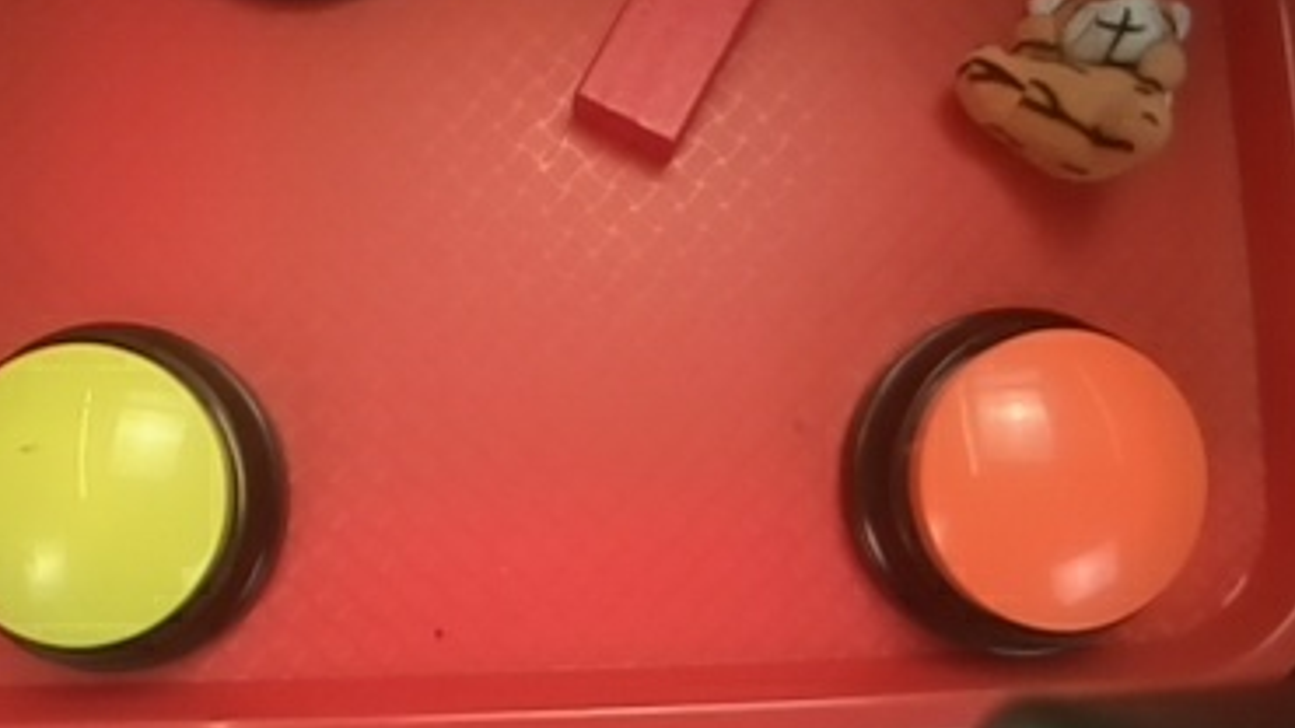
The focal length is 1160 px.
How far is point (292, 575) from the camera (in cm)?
28.5
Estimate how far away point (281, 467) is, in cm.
28.3
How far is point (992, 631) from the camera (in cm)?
27.1
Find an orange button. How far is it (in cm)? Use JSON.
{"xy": [1062, 481], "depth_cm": 25.6}
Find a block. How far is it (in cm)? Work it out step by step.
Pixel: (677, 33)
Edges: (625, 7), (723, 60)
Apparent span = √((723 - 625)² + (60 - 7)²) = 111 px
True span ≈ 2.7 cm
Depth = focal length × true span / apparent span = 1160 × 2.7 / 111 = 28.2 cm
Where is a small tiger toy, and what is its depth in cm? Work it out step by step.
Pixel: (1083, 82)
Edges: (957, 80), (1184, 80)
Apparent span = 1184 - 957 = 227 px
True span ≈ 5.2 cm
Depth = focal length × true span / apparent span = 1160 × 5.2 / 227 = 26.6 cm
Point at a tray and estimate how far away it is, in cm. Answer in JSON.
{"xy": [509, 631], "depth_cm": 28.6}
